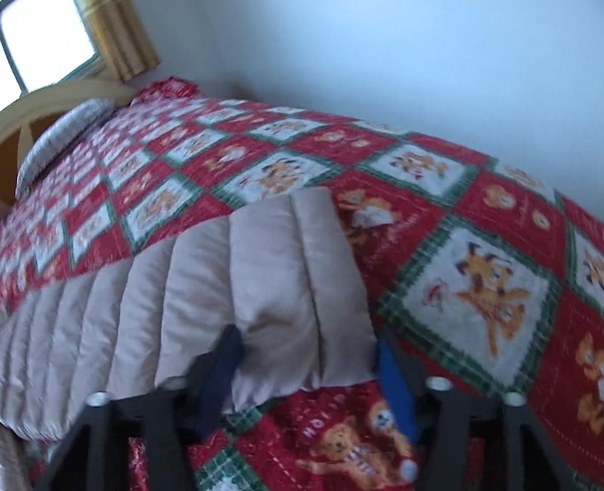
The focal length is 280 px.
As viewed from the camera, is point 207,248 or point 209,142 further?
point 209,142

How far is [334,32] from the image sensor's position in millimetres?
893

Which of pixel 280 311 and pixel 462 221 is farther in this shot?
pixel 462 221

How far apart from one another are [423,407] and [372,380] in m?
0.041

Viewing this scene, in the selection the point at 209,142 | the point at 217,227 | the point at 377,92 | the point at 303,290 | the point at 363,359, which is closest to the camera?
the point at 363,359

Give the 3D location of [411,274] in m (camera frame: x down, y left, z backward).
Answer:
(0.015, -0.057, -0.135)

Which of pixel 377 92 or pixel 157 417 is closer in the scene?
pixel 157 417

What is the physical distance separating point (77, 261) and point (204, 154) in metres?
0.208

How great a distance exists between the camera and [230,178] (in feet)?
0.854

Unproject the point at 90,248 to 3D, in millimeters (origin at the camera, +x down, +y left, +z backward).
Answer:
(-1, 250, -256)

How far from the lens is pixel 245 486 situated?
3.21 inches

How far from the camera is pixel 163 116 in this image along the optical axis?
56.3 centimetres

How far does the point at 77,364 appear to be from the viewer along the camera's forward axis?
13.6 cm

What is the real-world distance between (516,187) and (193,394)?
0.252 meters

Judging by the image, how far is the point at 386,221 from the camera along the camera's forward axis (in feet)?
0.546

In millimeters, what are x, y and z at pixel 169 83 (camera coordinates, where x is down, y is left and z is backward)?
(-871, 697, -1156)

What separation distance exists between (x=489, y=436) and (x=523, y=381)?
0.059 metres

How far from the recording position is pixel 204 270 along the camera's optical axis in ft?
0.505

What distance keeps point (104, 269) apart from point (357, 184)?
22.2 cm

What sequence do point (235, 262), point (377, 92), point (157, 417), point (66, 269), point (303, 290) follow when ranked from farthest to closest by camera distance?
1. point (377, 92)
2. point (66, 269)
3. point (235, 262)
4. point (303, 290)
5. point (157, 417)

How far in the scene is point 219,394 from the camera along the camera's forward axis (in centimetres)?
8.1

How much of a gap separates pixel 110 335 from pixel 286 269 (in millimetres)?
131

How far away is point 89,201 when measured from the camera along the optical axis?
1.169 ft
